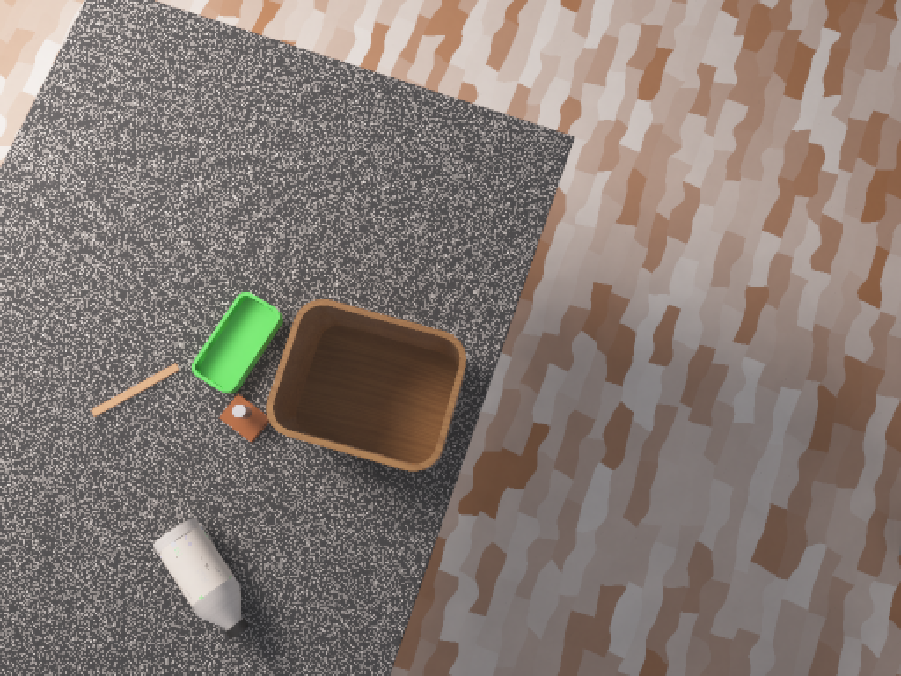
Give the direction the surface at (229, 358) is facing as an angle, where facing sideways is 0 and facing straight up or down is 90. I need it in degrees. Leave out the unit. 90
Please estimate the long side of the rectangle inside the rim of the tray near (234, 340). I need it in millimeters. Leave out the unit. 139
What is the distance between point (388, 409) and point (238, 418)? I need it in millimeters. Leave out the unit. 226
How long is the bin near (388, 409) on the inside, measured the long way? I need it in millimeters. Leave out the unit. 223
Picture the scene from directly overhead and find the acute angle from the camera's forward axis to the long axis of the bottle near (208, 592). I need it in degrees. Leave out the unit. 37
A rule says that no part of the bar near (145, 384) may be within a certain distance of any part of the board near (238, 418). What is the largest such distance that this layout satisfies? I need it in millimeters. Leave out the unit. 99
